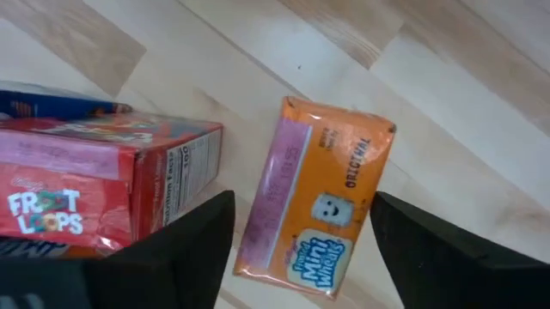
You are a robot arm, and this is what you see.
Gripper direction (vertical, image) to get away from the orange box at pixel (331, 144): down.
Horizontally in the image, the red box at pixel (104, 174) is, relative to the orange box at pixel (331, 144), to the left.
